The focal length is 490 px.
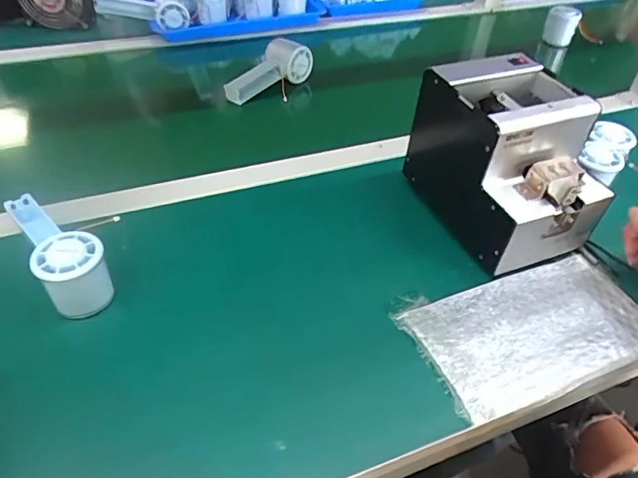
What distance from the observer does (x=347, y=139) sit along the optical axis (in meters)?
0.930

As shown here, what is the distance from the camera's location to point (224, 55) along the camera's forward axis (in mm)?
912

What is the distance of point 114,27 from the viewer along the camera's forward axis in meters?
0.888

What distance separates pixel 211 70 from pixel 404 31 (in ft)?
1.337

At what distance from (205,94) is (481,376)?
0.775 m

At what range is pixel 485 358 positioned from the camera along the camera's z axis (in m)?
0.427

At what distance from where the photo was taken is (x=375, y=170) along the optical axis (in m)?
0.635

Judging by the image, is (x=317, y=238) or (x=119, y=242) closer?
(x=119, y=242)

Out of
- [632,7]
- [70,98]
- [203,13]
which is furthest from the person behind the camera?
[632,7]

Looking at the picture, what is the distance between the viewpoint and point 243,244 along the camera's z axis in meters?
0.549

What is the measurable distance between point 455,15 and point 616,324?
31.41 inches

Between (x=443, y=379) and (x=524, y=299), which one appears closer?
(x=443, y=379)

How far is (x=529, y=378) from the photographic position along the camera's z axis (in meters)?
0.412

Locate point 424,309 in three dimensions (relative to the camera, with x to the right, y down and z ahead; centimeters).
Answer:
(9.9, 6.7, 46.3)

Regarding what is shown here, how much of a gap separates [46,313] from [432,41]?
922 millimetres

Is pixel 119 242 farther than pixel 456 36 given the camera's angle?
No

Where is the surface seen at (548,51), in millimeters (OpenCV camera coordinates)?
(444, -363, 952)

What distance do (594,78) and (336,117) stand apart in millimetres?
1169

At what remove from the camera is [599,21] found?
1516mm

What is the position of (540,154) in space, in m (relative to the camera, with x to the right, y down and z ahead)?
(0.217, -0.082, 0.481)

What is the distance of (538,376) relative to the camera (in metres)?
0.413

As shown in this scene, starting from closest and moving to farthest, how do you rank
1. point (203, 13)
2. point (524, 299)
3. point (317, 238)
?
point (524, 299)
point (317, 238)
point (203, 13)

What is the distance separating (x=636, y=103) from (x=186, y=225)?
2.352 ft
